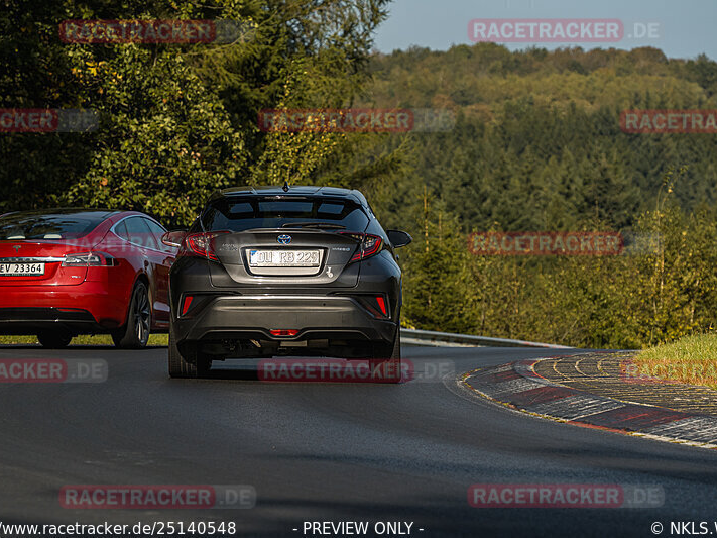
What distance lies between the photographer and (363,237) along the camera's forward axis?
20188 millimetres

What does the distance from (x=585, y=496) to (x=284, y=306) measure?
8.60 metres

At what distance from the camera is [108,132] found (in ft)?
162

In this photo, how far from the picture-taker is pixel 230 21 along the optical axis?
71499 mm

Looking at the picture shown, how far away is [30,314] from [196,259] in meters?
6.54

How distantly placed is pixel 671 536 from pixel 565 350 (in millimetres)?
27919

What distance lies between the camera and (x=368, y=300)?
19.9 m

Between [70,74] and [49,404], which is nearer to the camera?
[49,404]

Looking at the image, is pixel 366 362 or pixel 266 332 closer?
pixel 266 332

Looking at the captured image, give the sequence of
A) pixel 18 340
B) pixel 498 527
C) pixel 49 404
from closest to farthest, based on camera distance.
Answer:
pixel 498 527, pixel 49 404, pixel 18 340

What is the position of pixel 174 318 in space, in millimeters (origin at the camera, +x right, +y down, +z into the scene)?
(-1666, 449, 20203)

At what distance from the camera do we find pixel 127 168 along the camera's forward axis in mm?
48499

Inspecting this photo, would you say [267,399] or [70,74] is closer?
[267,399]

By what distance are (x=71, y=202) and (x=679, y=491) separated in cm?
3601

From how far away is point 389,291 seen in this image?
20.1 metres

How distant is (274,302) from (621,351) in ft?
38.7

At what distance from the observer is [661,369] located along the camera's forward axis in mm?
22251

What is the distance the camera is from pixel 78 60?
4859 centimetres

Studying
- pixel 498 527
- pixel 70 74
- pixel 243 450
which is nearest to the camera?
pixel 498 527

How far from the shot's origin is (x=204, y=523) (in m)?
10.0

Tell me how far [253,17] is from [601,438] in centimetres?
6263

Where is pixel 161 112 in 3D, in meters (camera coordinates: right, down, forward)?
(-4.43, -3.52, 50.16)

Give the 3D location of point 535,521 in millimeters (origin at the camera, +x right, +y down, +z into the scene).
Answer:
(811, 1152, 10172)
